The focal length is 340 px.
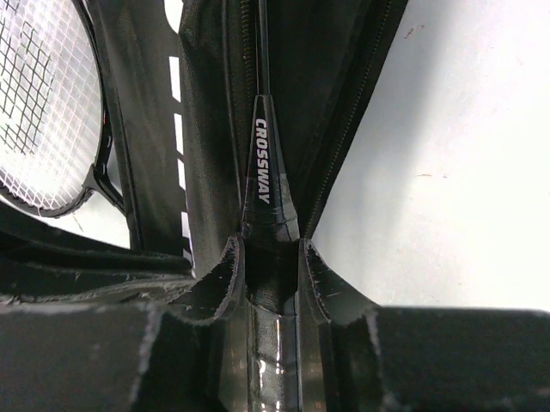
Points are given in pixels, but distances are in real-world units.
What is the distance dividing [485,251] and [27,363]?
0.17 m

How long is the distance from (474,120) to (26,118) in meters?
0.30

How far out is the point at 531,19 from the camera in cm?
12.2

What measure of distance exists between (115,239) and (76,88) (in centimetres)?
11.0

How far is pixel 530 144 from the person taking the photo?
132 mm

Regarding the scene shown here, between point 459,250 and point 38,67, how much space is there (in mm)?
292

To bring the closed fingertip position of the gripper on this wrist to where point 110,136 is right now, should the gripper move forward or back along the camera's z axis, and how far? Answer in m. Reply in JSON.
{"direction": "forward", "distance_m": 0.082}

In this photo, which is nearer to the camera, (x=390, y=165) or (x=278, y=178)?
(x=278, y=178)

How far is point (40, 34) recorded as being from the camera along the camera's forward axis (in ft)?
0.74

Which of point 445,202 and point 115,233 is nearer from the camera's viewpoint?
point 445,202

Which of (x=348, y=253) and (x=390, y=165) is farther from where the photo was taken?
(x=348, y=253)

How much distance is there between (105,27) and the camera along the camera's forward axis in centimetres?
20.3

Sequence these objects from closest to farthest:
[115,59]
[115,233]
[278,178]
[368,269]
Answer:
[278,178]
[368,269]
[115,59]
[115,233]

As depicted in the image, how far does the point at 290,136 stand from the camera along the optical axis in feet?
0.45

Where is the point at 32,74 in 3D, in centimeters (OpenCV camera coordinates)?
(-17.6, -9.3, 24.1)

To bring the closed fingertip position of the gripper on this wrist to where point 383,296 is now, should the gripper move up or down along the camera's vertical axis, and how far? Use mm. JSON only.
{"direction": "down", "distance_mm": 32}

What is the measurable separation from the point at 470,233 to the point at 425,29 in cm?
9.0

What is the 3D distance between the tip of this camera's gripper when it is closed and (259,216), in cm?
2.4

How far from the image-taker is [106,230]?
257 mm

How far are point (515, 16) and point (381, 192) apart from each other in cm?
8.4

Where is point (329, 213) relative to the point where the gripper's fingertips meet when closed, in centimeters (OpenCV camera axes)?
(2.9, -1.2, 2.6)

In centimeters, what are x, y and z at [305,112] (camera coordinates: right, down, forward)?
(1.2, -3.7, 13.5)

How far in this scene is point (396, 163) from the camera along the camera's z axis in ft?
0.51

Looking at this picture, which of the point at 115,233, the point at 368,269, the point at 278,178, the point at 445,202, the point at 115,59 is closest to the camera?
the point at 278,178

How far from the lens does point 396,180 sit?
6.17 inches

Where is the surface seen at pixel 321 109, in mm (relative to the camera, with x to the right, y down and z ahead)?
(19, -38, 134)

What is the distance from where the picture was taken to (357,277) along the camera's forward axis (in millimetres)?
179
